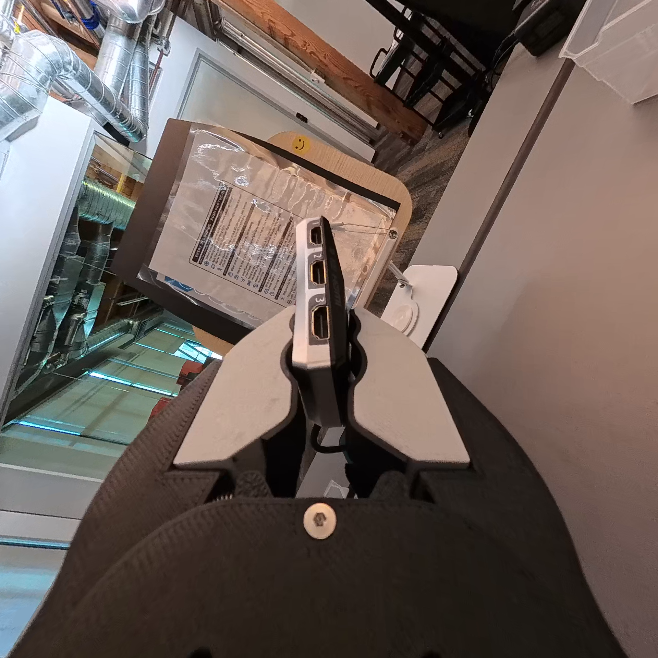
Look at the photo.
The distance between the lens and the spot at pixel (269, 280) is 16 in.
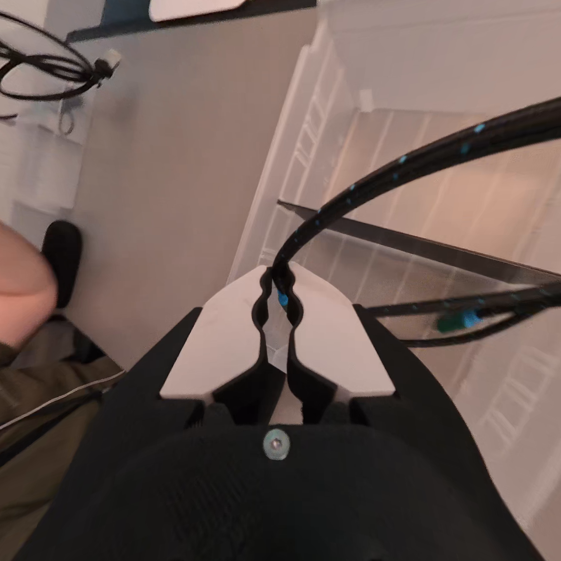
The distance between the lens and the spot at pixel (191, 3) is 14 in.
